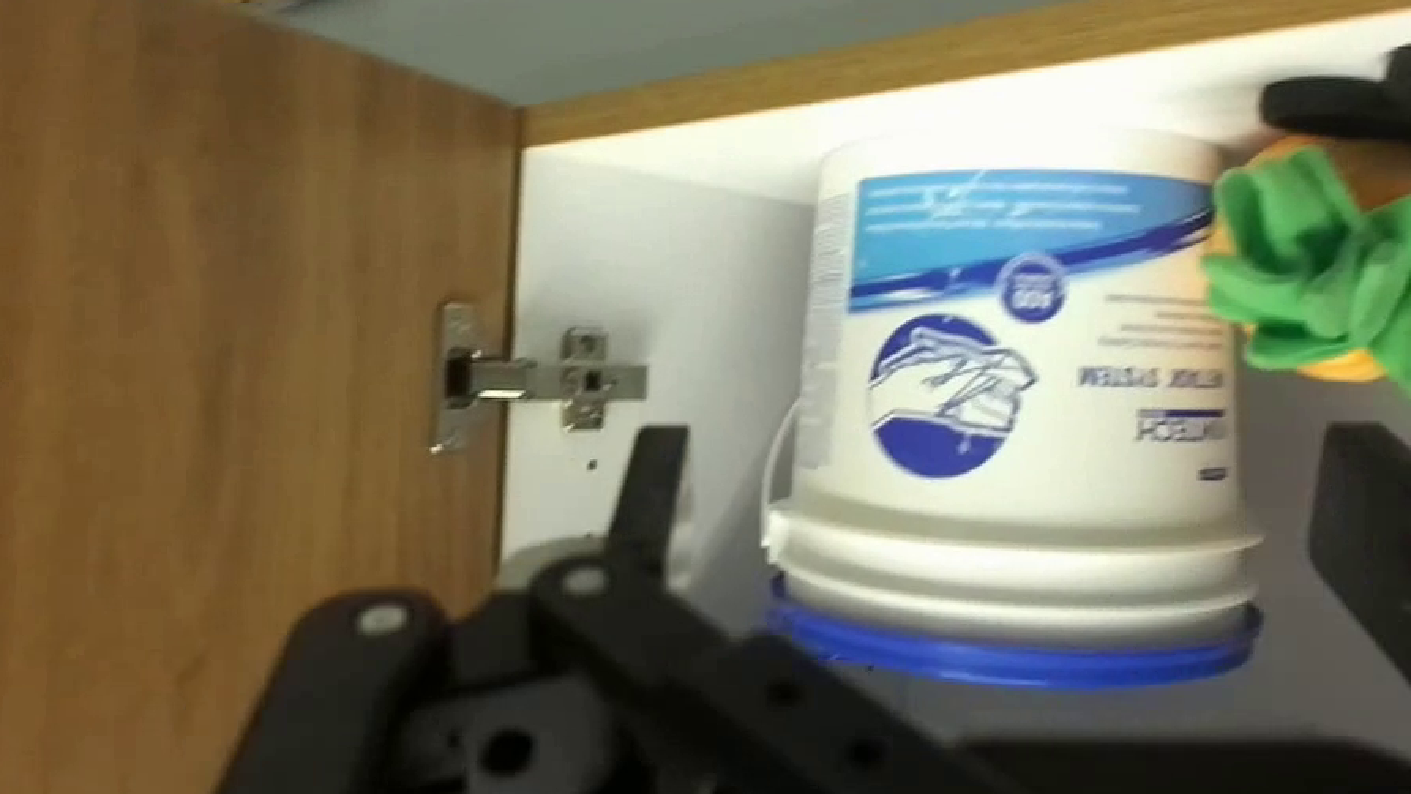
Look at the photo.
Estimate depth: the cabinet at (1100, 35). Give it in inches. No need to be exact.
I'd say 13 inches.
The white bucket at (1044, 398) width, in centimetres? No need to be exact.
roughly 17 centimetres
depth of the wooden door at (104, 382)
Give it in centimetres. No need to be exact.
It's about 32 centimetres away.
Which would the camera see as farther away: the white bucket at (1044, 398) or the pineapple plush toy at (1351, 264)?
The white bucket is deeper.
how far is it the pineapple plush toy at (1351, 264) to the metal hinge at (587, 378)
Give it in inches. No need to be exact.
~12 inches
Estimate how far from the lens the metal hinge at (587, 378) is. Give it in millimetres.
Close to 492 millimetres.
